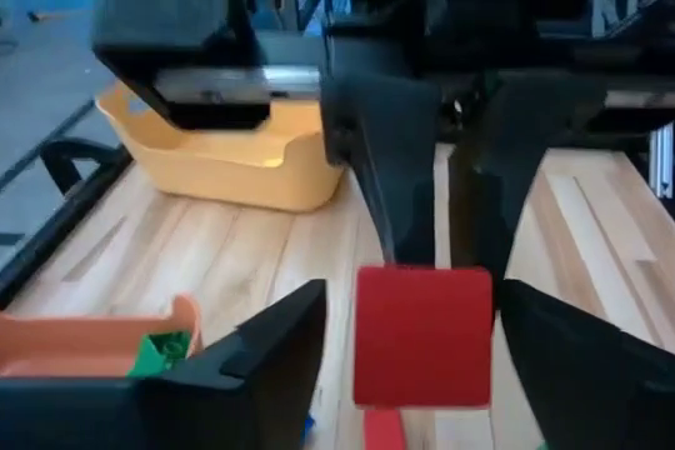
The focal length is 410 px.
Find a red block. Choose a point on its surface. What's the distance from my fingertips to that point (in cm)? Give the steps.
Where the fingertips would meet: pixel (416, 299), depth ~ 11.0 cm
Red block: pixel (423, 306), depth ~ 8.9 cm
Ahead = object depth - fingertip depth = 8.9 - 11.0 = -2.1 cm
Right of the fingertips ~ 0.0 cm
Down from the fingertips ~ -0.2 cm
Distance = sqrt(ahead**2 + right**2 + down**2) = sqrt((-2.1)**2 + 0.0**2 + (-0.2)**2) = 2.1 cm
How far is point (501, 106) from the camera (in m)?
0.109
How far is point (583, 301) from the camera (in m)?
0.410
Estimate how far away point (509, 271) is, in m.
0.438
